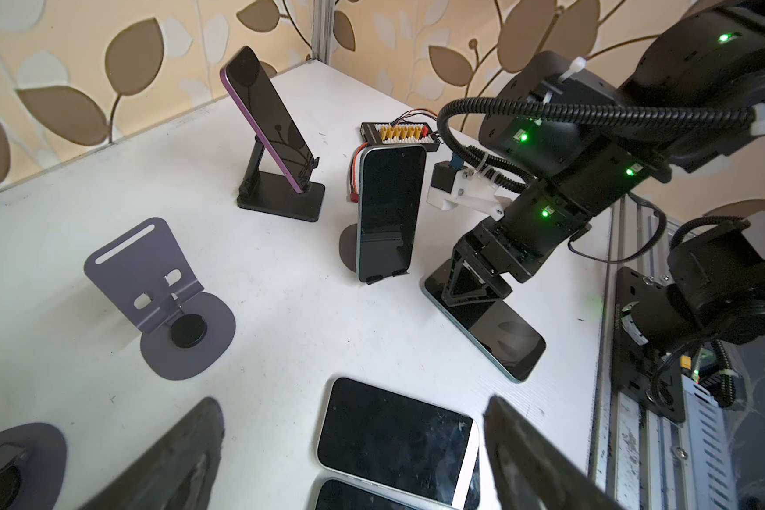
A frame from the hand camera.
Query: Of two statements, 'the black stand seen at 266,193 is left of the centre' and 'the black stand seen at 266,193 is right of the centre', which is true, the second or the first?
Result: The first
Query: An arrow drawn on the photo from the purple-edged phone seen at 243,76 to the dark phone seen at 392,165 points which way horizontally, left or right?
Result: Right
